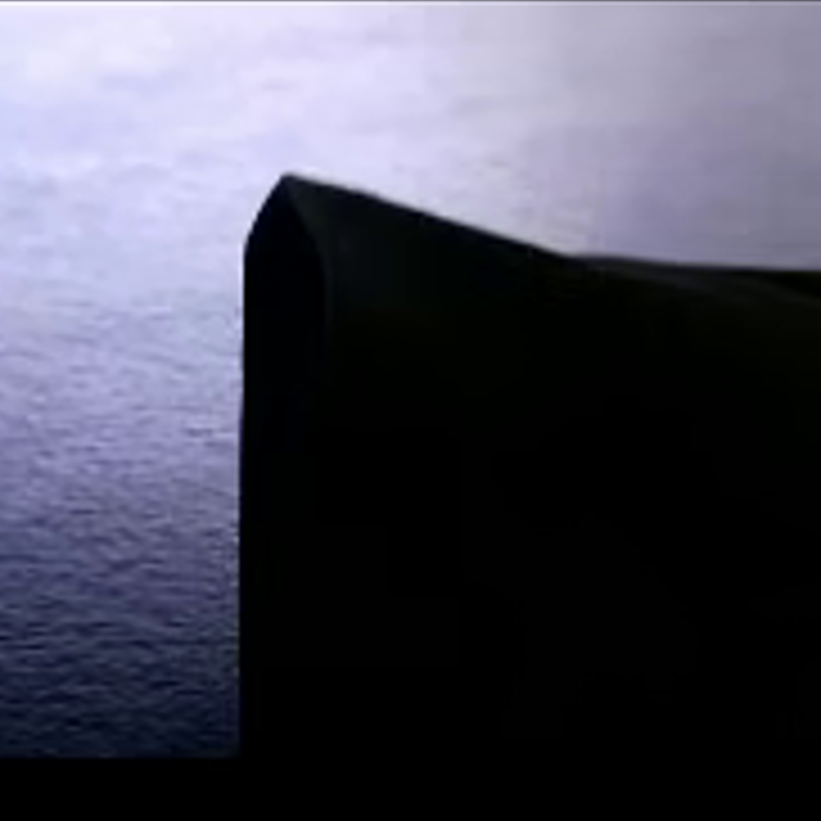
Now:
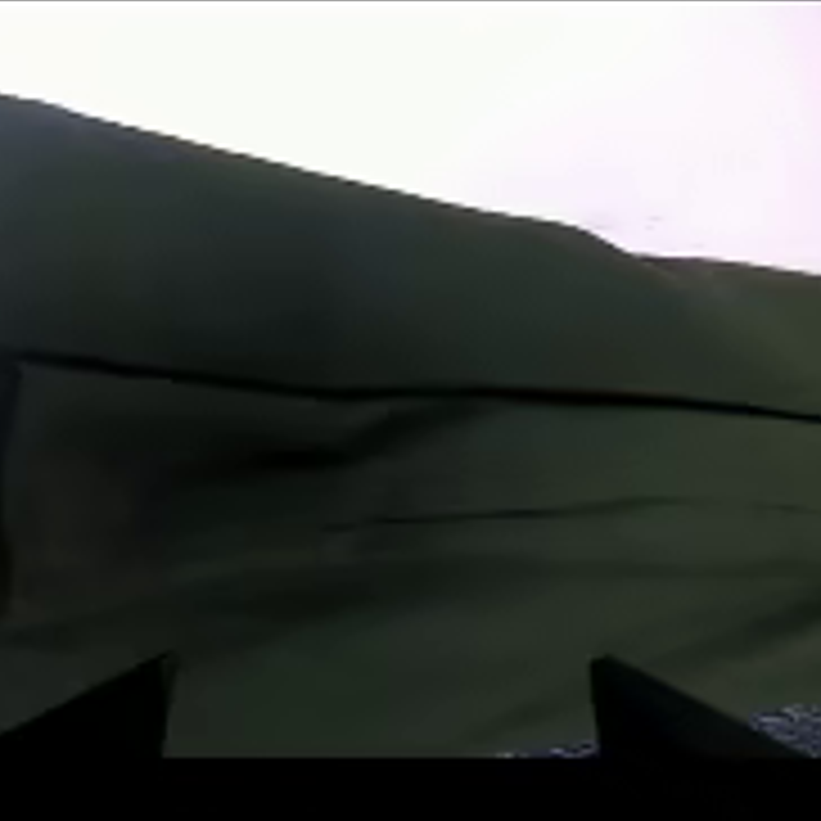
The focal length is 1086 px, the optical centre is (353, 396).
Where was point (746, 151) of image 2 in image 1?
out of view
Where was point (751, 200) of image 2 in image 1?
out of view
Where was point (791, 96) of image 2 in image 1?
out of view
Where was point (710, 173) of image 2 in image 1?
out of view
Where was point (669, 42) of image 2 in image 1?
out of view
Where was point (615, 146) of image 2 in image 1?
out of view
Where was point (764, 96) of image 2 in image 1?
out of view
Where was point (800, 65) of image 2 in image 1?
out of view
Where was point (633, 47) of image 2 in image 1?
out of view
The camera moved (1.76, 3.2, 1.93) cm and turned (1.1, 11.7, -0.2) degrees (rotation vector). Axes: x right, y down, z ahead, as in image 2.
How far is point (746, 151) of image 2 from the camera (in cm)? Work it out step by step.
In image 1: out of view, so can't triangulate
Estimated depth ≈ 34.6 cm
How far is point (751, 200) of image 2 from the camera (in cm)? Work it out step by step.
In image 1: out of view, so can't triangulate
Estimated depth ≈ 35.4 cm
